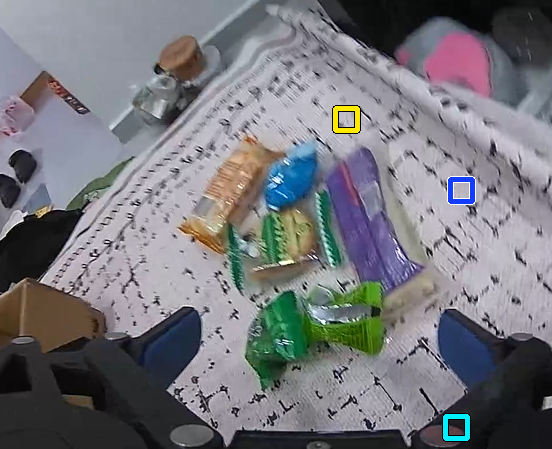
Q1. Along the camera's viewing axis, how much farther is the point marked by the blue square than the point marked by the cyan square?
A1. Around 8.1 inches deeper.

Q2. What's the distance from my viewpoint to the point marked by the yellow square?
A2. About 13.2 inches from the camera.

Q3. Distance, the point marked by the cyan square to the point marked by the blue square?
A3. Somewhere around 9.2 inches.

